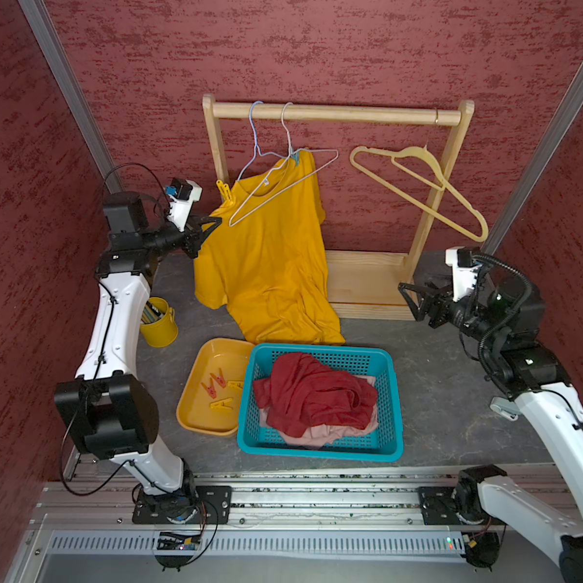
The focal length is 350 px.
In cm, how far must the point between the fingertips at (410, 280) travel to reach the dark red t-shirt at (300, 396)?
33.9
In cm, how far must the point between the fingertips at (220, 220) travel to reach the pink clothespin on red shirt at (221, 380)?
42.2
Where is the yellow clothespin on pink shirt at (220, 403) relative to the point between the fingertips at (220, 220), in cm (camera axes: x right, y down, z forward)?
-2.8, 43.5, 12.8
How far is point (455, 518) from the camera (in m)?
0.739
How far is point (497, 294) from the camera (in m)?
0.527
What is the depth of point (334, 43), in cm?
76.1
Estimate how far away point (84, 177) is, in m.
0.916
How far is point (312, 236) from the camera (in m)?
1.021
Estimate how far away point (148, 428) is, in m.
0.478
